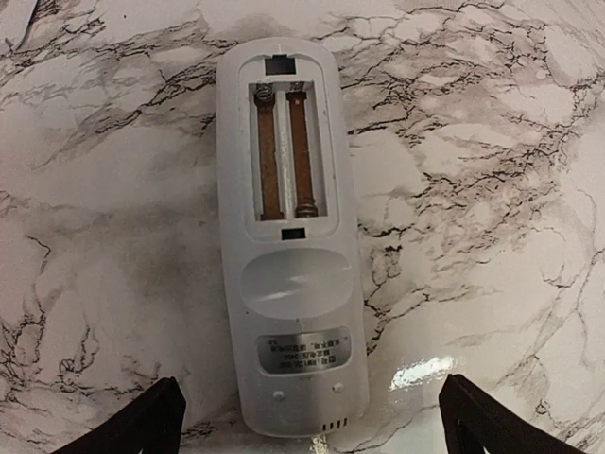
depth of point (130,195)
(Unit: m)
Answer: ~0.106 m
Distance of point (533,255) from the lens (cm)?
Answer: ~12.8 cm
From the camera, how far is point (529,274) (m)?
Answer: ~0.127 m
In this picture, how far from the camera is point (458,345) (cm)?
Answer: ~11.9 cm
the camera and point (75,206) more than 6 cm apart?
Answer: yes
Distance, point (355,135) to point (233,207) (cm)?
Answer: ~5.6 cm
